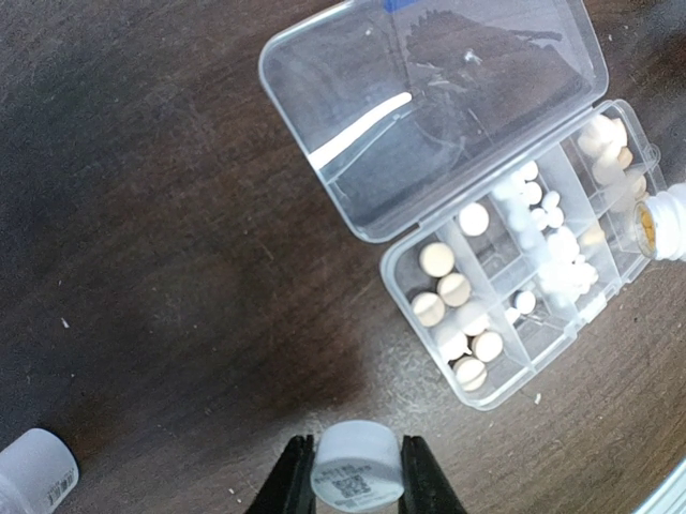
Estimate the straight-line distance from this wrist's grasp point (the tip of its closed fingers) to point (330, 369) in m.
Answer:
0.035

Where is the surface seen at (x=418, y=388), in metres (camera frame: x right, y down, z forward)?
(0.024, 0.044, 0.126)

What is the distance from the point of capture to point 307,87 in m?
0.114

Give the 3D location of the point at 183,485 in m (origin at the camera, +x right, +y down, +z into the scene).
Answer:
(-0.069, 0.090, 0.119)

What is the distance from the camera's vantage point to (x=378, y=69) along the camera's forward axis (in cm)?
11.6

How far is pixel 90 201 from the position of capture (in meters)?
0.108

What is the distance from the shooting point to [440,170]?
121 millimetres

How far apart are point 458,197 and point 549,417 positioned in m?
0.105

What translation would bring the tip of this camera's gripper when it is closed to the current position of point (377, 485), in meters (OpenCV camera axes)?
(0.005, 0.001, -0.015)

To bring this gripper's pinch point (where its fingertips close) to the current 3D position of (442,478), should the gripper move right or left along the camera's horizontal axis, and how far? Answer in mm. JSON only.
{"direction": "right", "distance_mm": 20}

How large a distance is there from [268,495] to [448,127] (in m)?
0.125

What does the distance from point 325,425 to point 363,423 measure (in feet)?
0.144

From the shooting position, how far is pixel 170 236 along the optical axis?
0.112 meters

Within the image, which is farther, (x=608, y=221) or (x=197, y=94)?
(x=608, y=221)

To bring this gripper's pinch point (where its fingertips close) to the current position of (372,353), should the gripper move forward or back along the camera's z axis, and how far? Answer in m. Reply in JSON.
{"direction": "forward", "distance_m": 0.030}

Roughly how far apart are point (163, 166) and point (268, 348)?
7.3 cm

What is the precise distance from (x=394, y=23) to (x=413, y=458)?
145 millimetres

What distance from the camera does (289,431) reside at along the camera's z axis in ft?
0.400

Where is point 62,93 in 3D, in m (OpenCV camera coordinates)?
(-0.117, -0.071, 0.102)

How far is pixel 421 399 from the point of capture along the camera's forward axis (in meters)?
0.127

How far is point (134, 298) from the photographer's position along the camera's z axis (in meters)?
0.112

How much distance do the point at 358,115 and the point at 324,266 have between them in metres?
0.053

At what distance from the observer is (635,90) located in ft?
0.424
